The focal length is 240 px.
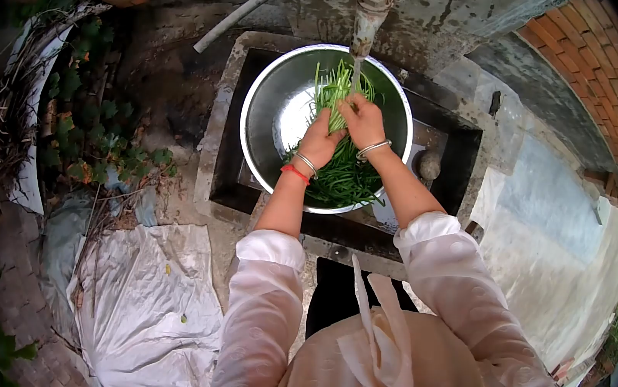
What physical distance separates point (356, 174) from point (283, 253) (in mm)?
242

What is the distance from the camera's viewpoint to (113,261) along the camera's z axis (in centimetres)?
124.2

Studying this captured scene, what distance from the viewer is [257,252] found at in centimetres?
32.7

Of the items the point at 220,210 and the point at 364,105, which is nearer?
the point at 364,105

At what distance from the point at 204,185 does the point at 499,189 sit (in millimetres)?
1289

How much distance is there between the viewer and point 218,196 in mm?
667

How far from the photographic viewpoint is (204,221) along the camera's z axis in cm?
129.3

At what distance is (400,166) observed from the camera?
13.85 inches

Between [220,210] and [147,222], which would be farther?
[147,222]

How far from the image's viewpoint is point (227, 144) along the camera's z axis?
2.091 feet

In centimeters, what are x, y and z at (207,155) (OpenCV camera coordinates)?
(-28.2, -10.8, 61.0)

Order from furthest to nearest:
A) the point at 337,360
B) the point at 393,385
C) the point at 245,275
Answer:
the point at 245,275 → the point at 337,360 → the point at 393,385

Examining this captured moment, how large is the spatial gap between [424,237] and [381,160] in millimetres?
137

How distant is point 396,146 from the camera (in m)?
0.488

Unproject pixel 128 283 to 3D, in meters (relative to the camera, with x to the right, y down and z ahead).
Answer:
(-1.259, 0.613, 1.202)

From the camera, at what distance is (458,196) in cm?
57.7

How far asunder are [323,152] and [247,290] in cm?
24.2

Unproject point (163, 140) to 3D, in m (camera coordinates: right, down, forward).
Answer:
(-0.852, -0.317, 1.181)

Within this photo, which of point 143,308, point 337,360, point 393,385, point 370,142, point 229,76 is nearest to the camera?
point 393,385

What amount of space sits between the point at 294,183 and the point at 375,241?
16.70 inches

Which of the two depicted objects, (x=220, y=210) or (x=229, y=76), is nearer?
(x=229, y=76)

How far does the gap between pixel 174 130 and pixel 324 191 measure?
3.888 ft

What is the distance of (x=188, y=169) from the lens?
4.079 feet
